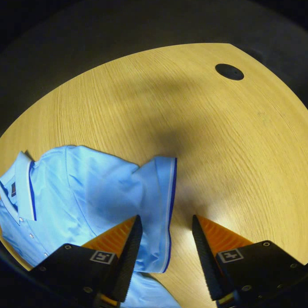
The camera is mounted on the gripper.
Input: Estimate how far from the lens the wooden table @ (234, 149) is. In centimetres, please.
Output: around 14.6 centimetres
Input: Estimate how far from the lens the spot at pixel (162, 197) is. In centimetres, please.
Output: around 13.8 centimetres
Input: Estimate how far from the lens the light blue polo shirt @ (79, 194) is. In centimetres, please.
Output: around 14.8 centimetres
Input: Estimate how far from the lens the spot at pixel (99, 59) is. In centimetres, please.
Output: around 20.7 centimetres
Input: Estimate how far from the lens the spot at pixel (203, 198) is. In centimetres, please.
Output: around 13.4 centimetres
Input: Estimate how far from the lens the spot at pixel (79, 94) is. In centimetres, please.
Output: around 19.7 centimetres
